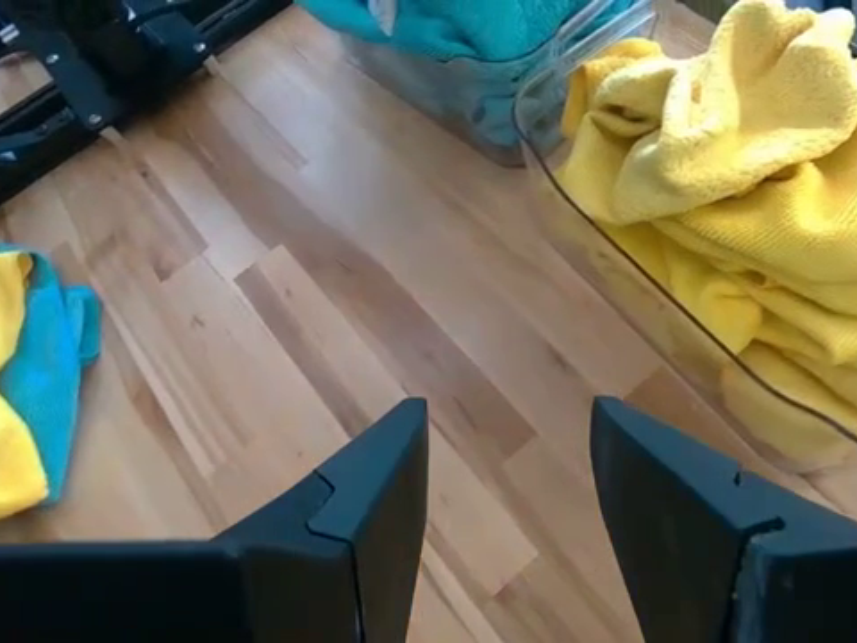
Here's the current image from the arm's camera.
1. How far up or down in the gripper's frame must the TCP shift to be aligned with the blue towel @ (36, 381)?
The TCP, moving up or down in gripper coordinates to center on the blue towel @ (36, 381), needs to go 4.6 inches down.
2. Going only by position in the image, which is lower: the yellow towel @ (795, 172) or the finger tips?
In the image, the finger tips appear lower than the yellow towel @ (795, 172).
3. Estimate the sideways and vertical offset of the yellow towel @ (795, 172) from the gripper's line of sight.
To face the yellow towel @ (795, 172) head-on, the hand should translate 5.1 inches right and 1.2 inches up.
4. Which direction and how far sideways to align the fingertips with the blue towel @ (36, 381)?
The arm's lateral step to align the jaws with the blue towel @ (36, 381) is 11.7 inches left.
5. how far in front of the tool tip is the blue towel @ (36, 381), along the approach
Projected onto the approach axis, the distance from the fingertips to the blue towel @ (36, 381) comes to 9.9 inches.
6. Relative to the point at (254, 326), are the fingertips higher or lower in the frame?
In the frame, the fingertips appear lower than the point at (254, 326).
